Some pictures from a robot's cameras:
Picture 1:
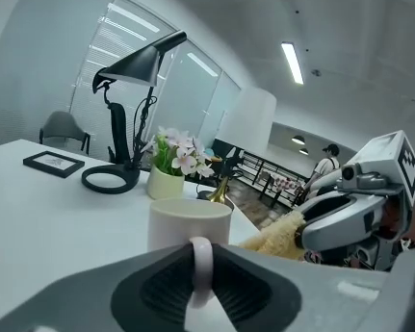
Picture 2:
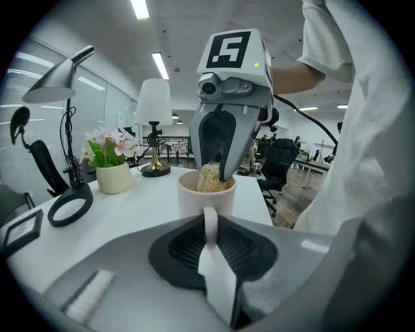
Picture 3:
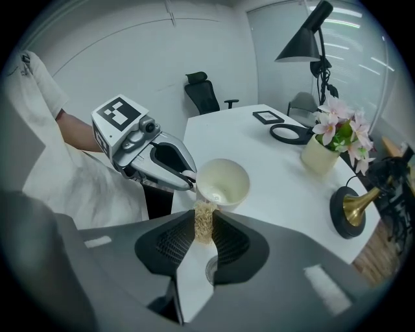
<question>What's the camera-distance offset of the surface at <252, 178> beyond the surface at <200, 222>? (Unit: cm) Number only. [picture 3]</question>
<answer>13.3</answer>
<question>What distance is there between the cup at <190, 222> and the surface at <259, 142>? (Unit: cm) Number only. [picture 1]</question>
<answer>32.3</answer>
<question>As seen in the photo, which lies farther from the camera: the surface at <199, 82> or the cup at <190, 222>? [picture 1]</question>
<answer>surface at <199, 82></answer>
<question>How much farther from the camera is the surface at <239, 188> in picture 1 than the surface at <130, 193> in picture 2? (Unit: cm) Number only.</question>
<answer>335.9</answer>
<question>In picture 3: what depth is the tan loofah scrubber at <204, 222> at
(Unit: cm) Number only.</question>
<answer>10.2</answer>
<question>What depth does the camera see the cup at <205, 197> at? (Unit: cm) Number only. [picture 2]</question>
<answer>11.1</answer>
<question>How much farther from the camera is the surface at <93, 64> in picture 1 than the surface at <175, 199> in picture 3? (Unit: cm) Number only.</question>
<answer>95.5</answer>
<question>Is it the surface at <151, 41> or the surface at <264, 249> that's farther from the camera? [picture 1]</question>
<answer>surface at <151, 41></answer>
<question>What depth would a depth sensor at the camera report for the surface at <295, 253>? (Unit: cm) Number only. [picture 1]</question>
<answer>10.9</answer>
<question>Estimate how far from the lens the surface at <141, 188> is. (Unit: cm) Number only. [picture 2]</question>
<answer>26.0</answer>
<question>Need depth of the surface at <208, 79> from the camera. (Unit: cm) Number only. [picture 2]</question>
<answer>9.5</answer>
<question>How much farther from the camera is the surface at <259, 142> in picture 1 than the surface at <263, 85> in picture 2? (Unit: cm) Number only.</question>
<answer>28.8</answer>
